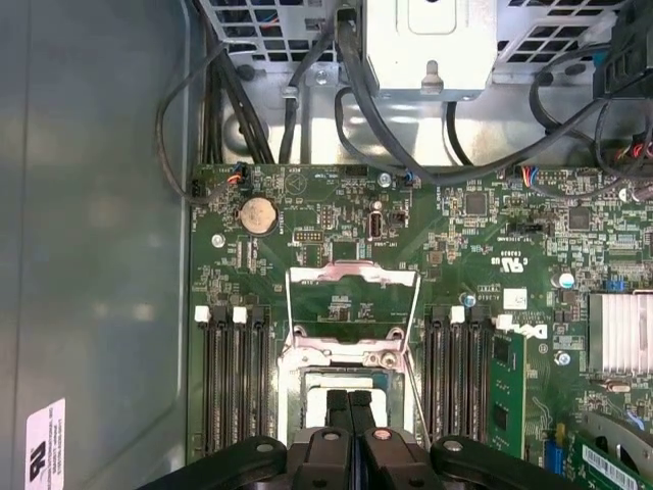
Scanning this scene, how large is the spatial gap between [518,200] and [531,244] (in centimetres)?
2.6

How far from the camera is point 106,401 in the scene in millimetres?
154

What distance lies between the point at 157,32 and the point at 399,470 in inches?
8.19

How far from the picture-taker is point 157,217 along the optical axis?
7.73 inches

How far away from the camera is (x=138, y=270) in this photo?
17.7cm

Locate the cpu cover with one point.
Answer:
(352, 272)

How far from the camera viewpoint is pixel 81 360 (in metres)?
0.138

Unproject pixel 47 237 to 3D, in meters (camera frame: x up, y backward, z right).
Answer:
(0.004, -0.118, -0.081)

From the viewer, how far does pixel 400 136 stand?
9.59 inches

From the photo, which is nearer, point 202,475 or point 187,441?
point 202,475

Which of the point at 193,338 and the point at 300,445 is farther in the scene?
the point at 193,338

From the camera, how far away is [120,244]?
0.162m

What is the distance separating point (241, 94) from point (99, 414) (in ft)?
0.594

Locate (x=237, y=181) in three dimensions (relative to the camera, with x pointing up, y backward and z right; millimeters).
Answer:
(36, -214, -46)

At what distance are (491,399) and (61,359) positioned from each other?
0.199m

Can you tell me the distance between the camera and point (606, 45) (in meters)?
0.209

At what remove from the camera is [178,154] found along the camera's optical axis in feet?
0.718

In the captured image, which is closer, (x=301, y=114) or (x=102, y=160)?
(x=102, y=160)
